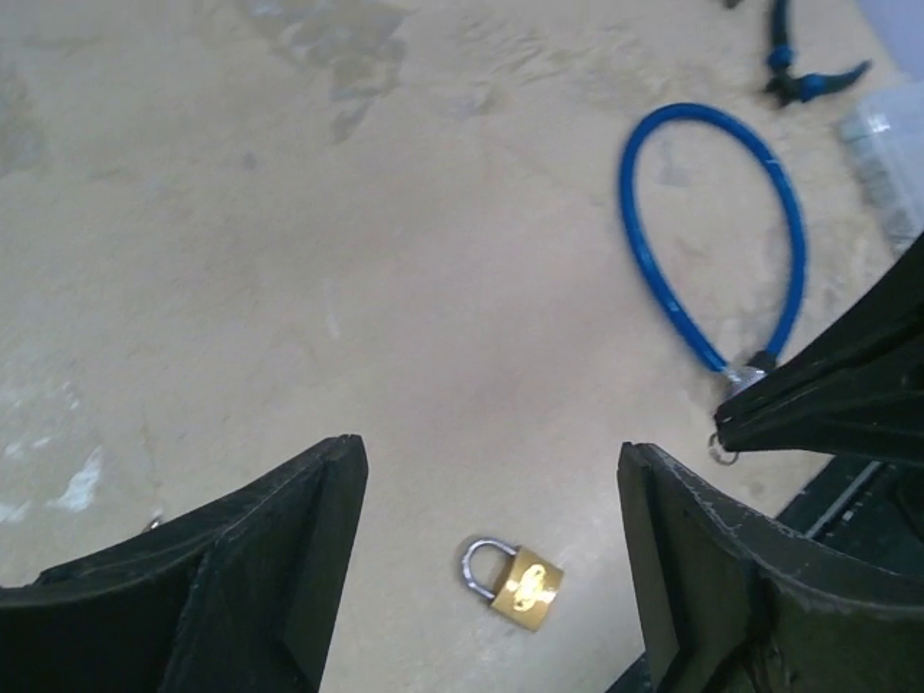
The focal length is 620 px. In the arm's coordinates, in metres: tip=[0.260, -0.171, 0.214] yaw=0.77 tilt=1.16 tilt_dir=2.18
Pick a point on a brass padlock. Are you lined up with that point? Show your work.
Brass padlock: pixel (529, 585)
Spot straight below the gripper: (370, 500)
Offset right in the image ≈ 0.089 m
Offset up in the image ≈ -0.045 m
Image right, in the arm's axes = (cos(yaw), sin(yaw)) = (cos(0.77), sin(0.77)) = (0.718, 0.696)
Image up, in the arm's axes = (-sin(yaw), cos(yaw)) = (-0.696, 0.718)
Move = offset right × image right + offset up × image up = 0.089 × (0.718, 0.696) + (-0.045) × (-0.696, 0.718) = (0.095, 0.030) m
Target = tip + move = (0.260, -0.171) + (0.095, 0.030) = (0.355, -0.141) m
Length of the move = √(0.095² + 0.030²) = 0.100 m
Lined up (within 0.02 m)? 0.100 ≥ 0.02, so no
